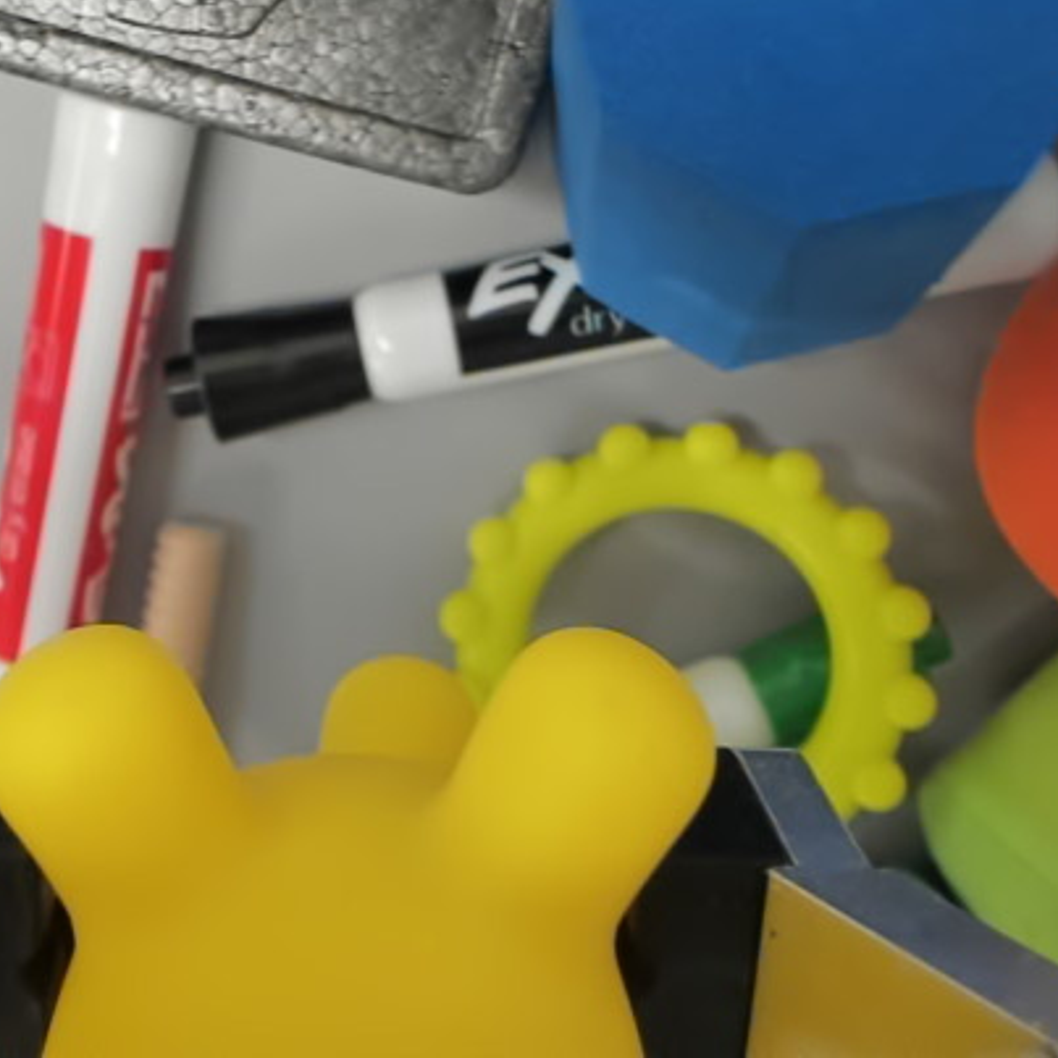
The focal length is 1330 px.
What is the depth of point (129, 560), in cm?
20.5
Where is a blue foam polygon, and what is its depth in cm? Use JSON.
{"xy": [823, 48], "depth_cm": 12.9}
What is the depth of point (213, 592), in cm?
20.3
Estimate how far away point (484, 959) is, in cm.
8.5
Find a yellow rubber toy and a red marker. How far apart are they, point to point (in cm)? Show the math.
Yellow rubber toy: pixel (350, 849), depth ≈ 9.0 cm
Red marker: pixel (80, 402), depth ≈ 18.2 cm
Gap in the image plane ≈ 4.9 cm
Depth gap = 18.2 - 9.0 = 9.2 cm
Distance = √(gap in the image plane² + depth gap²) = √(4.9² + 9.2²) = 10.4 cm
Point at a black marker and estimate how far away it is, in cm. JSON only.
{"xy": [389, 345], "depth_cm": 18.1}
